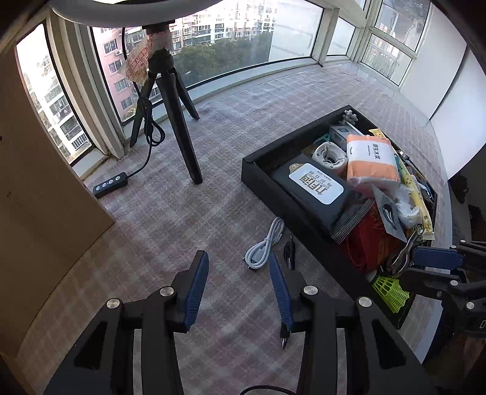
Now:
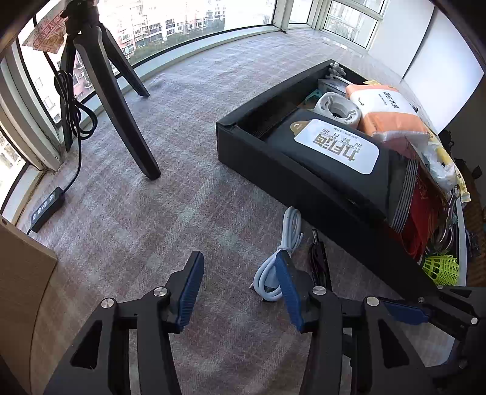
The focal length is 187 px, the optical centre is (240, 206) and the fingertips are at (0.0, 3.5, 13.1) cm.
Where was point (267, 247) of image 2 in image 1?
[259, 238]
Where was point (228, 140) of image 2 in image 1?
[247, 170]
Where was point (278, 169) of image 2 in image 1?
[273, 193]
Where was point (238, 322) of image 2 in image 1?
[230, 279]
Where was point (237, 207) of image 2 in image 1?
[246, 211]
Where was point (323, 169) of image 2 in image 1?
[299, 198]
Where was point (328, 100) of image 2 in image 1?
[325, 148]
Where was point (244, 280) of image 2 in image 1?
[240, 254]
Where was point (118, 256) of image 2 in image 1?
[166, 226]
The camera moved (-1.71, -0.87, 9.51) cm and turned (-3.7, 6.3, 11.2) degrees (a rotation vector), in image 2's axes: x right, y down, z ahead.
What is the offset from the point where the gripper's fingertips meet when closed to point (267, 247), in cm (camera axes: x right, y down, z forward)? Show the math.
Same point in image 1: (259, 238)
Lens distortion: small
With the camera's turn undone = (259, 238) rotated by (3.7, -6.3, -11.2) degrees = (243, 223)
Shift in x = 243 - 267 = -24 px
Pixels from centre = 243 - 240 = 3 px
Depth = (focal length * move right - pixels from centre * move ahead) / shift = (187 * (-1.71) - 3 * 9.51) / (-24) = (-319.77 - 28.53) / (-24) = -348.3 / (-24) = 14.5 cm
Right of the camera ≈ 2.2 cm
Down from the camera ≈ 3.3 cm
From the fingertips = (right, down, depth) - fingertips = (2.2, 3.3, 14.5) - (0.0, 3.5, 13.1) = (2.2, -0.2, 1.4) cm
Between the fingers? maybe
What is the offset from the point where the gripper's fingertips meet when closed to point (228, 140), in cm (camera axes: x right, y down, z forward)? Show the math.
Same point in image 1: (247, 170)
Lens distortion: too large to triangulate
Depth ≈ 13.6 cm
Right of the camera ≈ -0.9 cm
Down from the camera ≈ -5.0 cm
From the fingertips = (right, down, depth) - fingertips = (-0.9, -5.0, 13.6) - (0.0, 3.5, 13.1) = (-0.9, -8.5, 0.5) cm
Between the fingers? no
